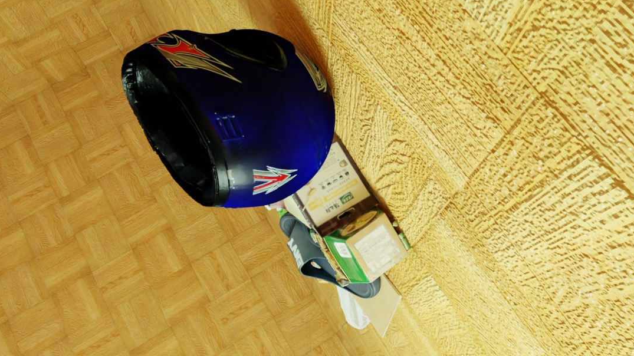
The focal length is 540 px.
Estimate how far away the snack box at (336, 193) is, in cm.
87.5
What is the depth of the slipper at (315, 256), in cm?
114.1
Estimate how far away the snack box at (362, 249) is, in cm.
86.4
